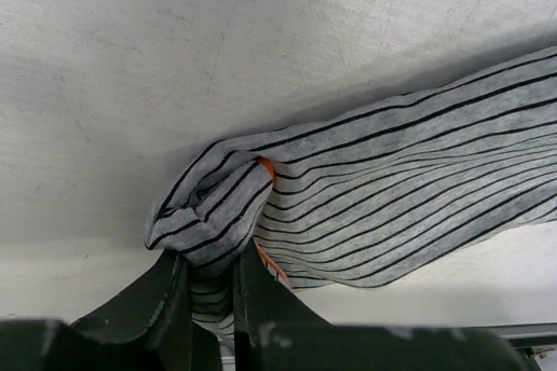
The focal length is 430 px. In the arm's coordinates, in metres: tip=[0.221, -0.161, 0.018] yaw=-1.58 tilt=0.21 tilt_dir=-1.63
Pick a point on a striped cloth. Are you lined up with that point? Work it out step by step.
Striped cloth: at (399, 182)
Spot straight below the gripper: (218, 239)
Gap right in the image ≈ 0.064 m
Gap up in the image ≈ 0.015 m
Image right, in the arm's axes = (cos(yaw), sin(yaw)) = (cos(-1.58), sin(-1.58)) = (-0.009, -1.000)
Image up, in the arm's axes = (-sin(yaw), cos(yaw)) = (1.000, -0.009)
Move = gap right × image right + gap up × image up = 0.064 × (-0.009, -1.000) + 0.015 × (1.000, -0.009) = (0.014, -0.064) m
New position = tip + move = (0.221, -0.161) + (0.014, -0.064) = (0.235, -0.225) m
Length of the move = √(0.014² + (-0.064)²) = 0.066 m
Lined up (within 0.02 m)? 0.066 ≥ 0.02, so no
